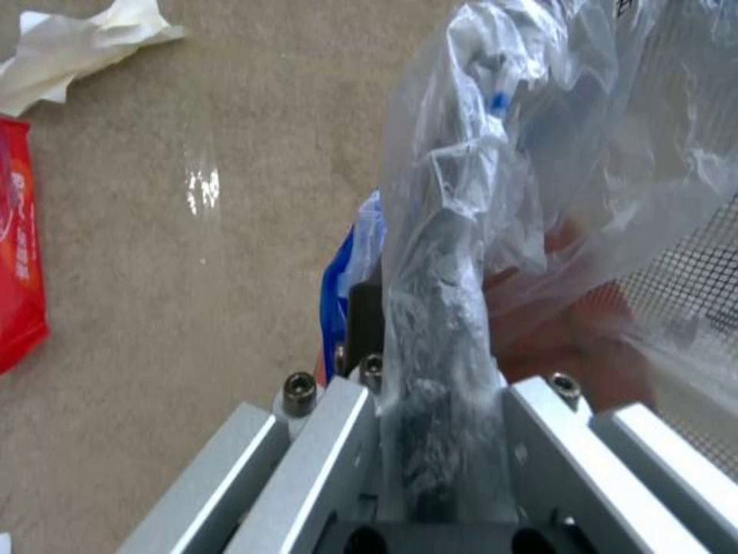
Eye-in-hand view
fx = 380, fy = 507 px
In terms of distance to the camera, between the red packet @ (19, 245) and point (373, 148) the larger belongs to point (373, 148).
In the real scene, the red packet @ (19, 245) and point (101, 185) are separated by 4 inches, point to point.
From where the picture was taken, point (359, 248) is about 6 inches away.
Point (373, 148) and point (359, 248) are 21 inches apart.
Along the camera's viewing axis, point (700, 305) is 7 inches out.
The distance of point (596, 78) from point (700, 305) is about 5 inches.
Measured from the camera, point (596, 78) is 5 inches away.
